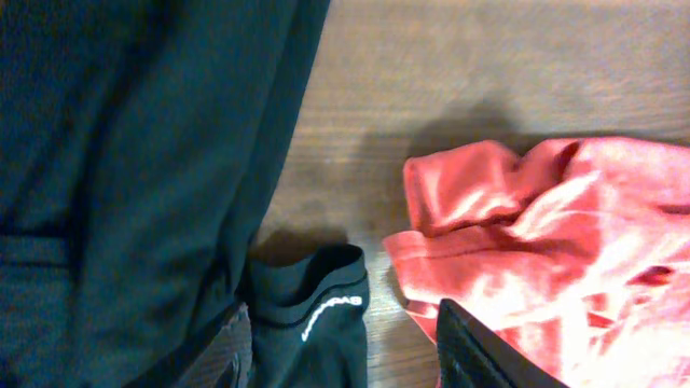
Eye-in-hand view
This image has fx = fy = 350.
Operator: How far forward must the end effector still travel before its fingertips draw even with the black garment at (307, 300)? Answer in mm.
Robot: 87 millimetres.
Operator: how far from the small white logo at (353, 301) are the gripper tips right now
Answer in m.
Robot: 0.139 metres.
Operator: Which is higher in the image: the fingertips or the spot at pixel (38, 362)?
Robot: The fingertips.
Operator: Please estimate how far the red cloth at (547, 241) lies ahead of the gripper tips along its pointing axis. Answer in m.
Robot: 0.100 metres.
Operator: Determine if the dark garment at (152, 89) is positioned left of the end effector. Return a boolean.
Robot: True
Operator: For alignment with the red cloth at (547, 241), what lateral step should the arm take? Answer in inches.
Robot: 4.6 inches right.
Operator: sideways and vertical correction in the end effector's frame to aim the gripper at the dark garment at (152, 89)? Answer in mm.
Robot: 101 millimetres left, 41 millimetres up.
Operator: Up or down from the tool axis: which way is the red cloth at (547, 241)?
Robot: Down.
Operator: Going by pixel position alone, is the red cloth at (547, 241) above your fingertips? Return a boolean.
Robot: True.
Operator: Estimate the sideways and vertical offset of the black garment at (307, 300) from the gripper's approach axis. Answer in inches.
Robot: 0.9 inches left, 2.9 inches down.
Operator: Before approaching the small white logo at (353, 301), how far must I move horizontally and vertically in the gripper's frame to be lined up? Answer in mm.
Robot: 5 millimetres right, 91 millimetres down.
